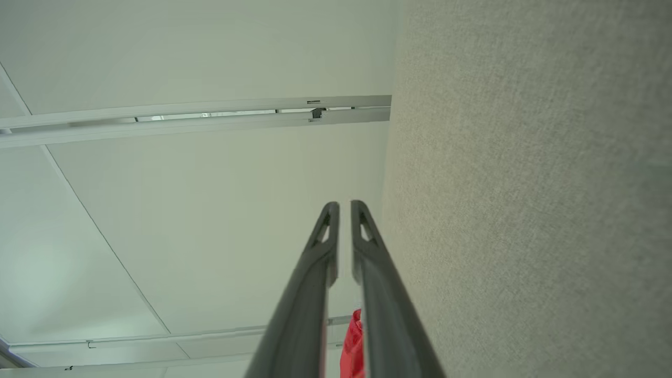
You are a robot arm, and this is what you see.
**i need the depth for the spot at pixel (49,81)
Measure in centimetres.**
58.5 centimetres

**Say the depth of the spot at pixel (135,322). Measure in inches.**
41.4 inches

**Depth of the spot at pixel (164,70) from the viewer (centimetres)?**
60.1 centimetres

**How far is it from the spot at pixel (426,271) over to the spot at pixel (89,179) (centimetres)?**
92.0 centimetres

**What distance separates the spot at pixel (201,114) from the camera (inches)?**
26.0 inches

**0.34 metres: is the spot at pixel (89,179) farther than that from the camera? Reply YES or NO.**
YES

